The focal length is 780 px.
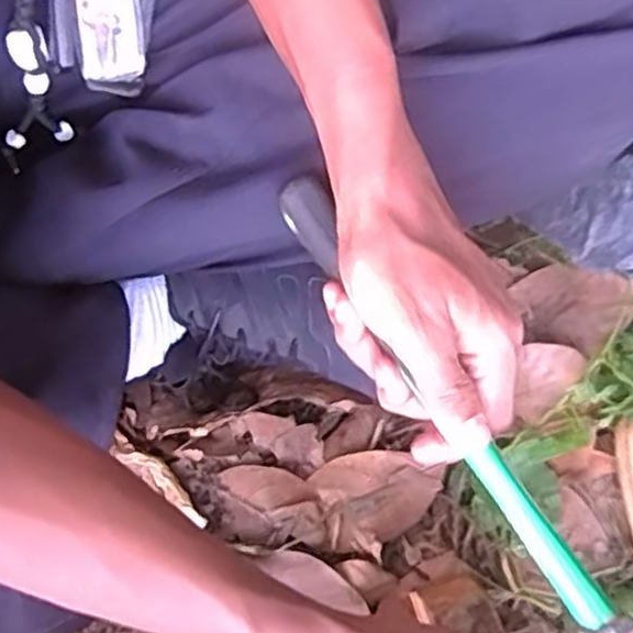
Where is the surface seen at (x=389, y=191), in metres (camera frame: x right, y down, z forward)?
(0.029, -0.052, 0.339)

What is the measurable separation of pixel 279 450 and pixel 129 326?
0.438 feet

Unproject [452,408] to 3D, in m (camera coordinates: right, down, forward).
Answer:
(0.056, 0.039, 0.339)

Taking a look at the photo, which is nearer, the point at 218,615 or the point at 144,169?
the point at 218,615

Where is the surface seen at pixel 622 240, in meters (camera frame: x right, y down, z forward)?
(0.175, -0.044, 0.486)

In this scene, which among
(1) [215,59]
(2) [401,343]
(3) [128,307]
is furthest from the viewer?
(3) [128,307]

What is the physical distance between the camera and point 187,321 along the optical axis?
467mm

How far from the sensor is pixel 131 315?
1.463 feet

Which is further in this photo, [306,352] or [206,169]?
[306,352]

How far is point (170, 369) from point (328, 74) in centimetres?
21.7

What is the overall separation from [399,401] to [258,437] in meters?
0.157

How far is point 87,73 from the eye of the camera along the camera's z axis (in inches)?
16.50

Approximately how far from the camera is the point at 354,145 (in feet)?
1.108

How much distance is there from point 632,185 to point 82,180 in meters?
0.309

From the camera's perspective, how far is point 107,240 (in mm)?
392

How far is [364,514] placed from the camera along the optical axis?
49.6 cm

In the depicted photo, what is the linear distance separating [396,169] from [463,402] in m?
0.103

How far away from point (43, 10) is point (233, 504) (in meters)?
0.309

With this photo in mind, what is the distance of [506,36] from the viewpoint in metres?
0.370

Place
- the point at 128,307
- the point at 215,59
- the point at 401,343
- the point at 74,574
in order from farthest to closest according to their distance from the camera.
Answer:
the point at 128,307
the point at 215,59
the point at 401,343
the point at 74,574

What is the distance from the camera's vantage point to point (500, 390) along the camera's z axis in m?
0.351

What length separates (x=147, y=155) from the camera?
40.4cm

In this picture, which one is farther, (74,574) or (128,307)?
(128,307)
